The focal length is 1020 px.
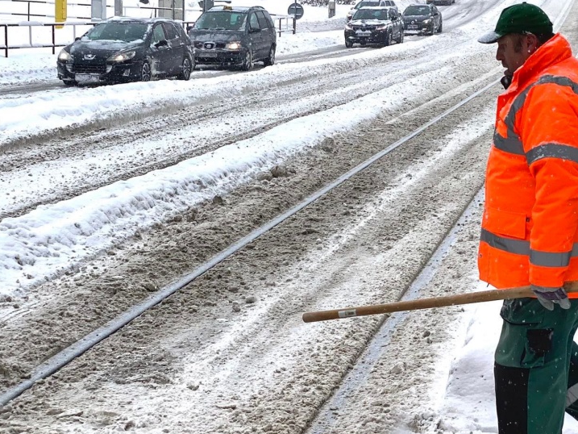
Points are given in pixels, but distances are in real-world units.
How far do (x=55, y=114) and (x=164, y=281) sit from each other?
8.16 meters

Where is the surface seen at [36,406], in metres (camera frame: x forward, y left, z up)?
(4.92, 1.20, -0.90)

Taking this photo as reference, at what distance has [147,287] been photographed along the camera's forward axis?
6.94 metres

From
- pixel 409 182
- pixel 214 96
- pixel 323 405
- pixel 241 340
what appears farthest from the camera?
pixel 214 96

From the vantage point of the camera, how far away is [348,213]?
9.28m

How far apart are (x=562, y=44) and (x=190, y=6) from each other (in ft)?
182

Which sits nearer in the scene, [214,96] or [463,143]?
[463,143]

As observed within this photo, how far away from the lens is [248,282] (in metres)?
7.07

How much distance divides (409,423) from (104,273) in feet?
10.6

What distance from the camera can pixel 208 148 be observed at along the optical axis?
12.6 meters

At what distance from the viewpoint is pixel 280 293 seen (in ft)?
22.4

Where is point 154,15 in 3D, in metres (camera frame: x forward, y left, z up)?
(42.92, 5.62, 8.41)

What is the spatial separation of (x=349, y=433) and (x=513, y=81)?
182cm

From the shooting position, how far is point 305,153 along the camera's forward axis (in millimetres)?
12232

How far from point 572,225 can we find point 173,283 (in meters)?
4.05

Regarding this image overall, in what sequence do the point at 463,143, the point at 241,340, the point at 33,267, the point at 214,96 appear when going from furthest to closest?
the point at 214,96, the point at 463,143, the point at 33,267, the point at 241,340

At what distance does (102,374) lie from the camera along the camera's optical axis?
17.5 ft

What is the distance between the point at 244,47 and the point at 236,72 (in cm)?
65

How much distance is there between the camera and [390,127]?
576 inches

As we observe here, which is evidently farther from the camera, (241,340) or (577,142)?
(241,340)

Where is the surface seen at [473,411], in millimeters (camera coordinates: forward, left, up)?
(4716, -864, -908)

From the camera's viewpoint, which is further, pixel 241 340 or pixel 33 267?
pixel 33 267

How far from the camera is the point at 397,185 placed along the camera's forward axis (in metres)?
10.6
